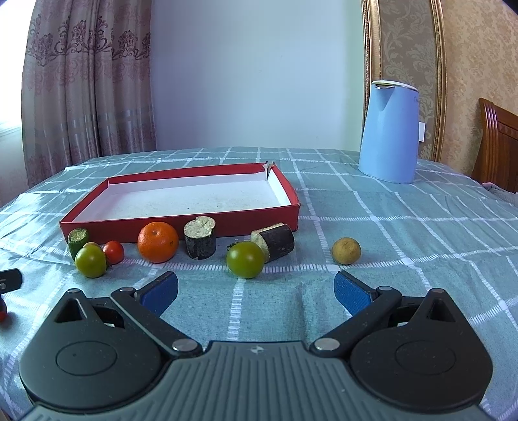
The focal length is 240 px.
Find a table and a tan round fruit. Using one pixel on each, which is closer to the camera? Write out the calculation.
Table: pixel (404, 233), depth ≈ 28.7 cm
Tan round fruit: pixel (346, 250), depth ≈ 22.9 cm
Depths: 22.9 < 28.7
Closer: tan round fruit
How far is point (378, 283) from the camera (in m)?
0.200
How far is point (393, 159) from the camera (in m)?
0.476
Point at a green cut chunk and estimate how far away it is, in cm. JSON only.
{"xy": [77, 239], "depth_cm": 22.7}
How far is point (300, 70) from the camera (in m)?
1.033
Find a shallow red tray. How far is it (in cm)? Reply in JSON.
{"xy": [179, 226], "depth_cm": 26.6}
